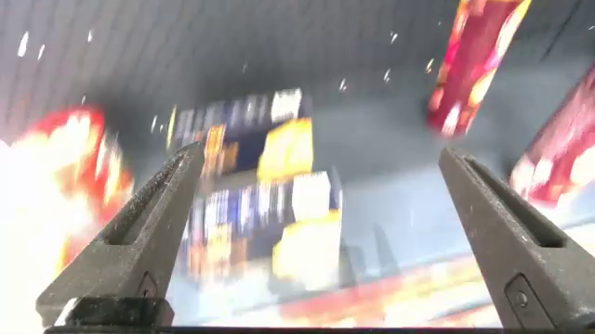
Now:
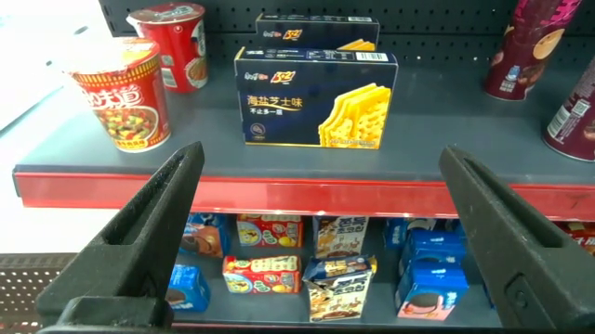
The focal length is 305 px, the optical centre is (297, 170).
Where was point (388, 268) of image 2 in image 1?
hidden
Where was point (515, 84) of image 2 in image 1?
[458, 120]
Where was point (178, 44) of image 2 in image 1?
[86, 175]
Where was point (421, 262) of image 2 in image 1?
hidden
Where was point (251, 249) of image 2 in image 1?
hidden
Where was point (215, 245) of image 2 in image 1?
hidden
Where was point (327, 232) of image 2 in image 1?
hidden
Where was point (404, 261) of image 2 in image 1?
hidden
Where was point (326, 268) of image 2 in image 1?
hidden
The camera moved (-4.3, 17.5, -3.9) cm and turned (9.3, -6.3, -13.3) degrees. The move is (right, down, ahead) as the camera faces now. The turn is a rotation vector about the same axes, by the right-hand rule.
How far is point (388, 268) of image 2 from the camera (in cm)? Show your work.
Match in image 1: hidden, so can't triangulate
Depth ≈ 66.5 cm
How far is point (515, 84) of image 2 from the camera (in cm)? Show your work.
Match in image 1: (458, 120)
Lens distortion: small
With the camera's turn undone = (458, 120) rotated by (-9.3, 6.3, 13.3) degrees = (505, 213)
Disparity in y = 213 - 84 = 129 px
Pixels from centre = 213 - 170 = 43 px
Depth = (focal length · move down - pixels from centre · move ahead) / disparity = (305 · 17.5 - 43 · (-3.9)) / 129 = (5337.5 - (-167.7)) / 129 = 5505.2 / 129 = 42.7 cm
